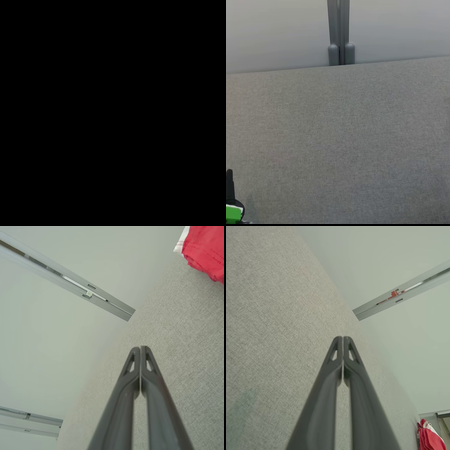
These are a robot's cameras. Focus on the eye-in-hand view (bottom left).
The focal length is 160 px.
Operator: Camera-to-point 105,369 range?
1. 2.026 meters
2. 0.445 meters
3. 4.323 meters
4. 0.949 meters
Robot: 2. 0.445 meters
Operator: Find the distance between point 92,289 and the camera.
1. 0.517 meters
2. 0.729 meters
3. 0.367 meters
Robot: 2. 0.729 meters
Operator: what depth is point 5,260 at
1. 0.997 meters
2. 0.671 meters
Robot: 2. 0.671 meters
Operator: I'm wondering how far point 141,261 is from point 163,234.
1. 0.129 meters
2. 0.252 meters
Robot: 1. 0.129 meters
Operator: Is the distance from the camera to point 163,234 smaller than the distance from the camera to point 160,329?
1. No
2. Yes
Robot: 1. No
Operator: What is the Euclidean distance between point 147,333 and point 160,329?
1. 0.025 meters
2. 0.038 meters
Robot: 2. 0.038 meters
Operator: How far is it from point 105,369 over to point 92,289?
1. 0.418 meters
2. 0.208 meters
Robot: 1. 0.418 meters
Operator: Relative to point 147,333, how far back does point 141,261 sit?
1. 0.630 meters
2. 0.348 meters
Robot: 2. 0.348 meters
